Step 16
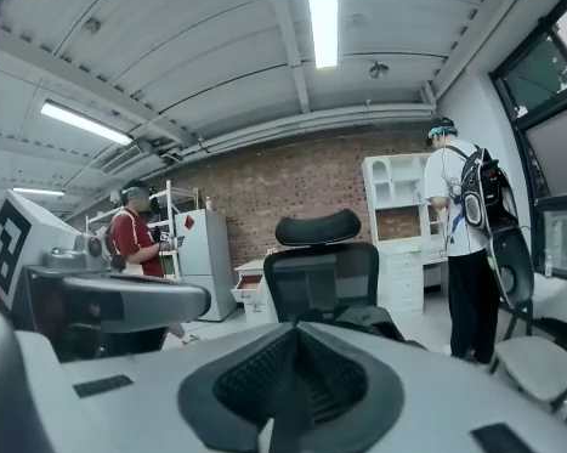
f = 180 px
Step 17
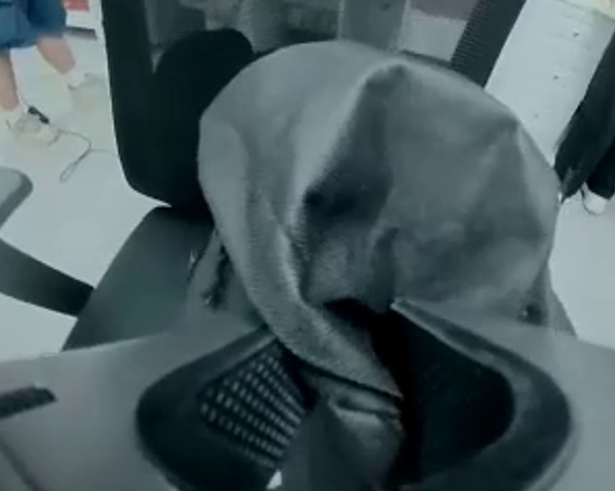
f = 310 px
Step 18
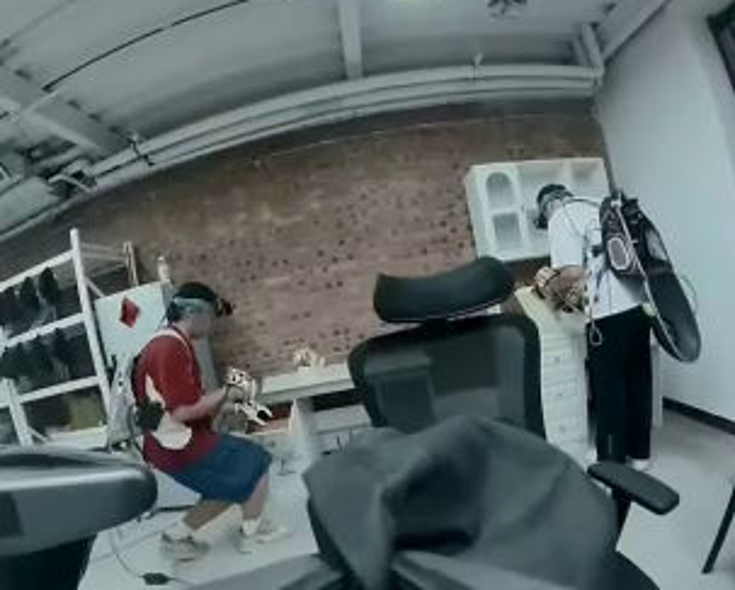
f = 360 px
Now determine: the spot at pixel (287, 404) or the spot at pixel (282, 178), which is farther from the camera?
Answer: the spot at pixel (282, 178)
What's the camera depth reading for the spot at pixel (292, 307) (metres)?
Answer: 2.62 metres
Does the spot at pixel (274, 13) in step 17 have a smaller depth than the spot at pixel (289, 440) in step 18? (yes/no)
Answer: yes
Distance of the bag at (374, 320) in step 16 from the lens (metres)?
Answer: 0.47 metres
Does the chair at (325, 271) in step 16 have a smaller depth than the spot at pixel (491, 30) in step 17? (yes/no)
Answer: no
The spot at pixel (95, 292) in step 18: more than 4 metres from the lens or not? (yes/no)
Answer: no
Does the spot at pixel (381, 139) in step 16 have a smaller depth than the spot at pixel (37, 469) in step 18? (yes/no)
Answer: no
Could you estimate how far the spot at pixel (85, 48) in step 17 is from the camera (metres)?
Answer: 1.70 metres
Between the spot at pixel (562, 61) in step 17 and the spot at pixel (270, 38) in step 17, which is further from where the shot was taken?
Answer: the spot at pixel (562, 61) in step 17
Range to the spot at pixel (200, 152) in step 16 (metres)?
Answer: 2.60 metres
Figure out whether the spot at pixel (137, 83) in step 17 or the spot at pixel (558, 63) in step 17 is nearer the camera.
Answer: the spot at pixel (137, 83) in step 17
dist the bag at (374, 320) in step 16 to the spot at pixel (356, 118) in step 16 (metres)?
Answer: 2.37 metres
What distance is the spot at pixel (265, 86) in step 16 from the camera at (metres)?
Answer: 1.90 metres
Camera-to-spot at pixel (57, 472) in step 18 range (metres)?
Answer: 0.12 metres
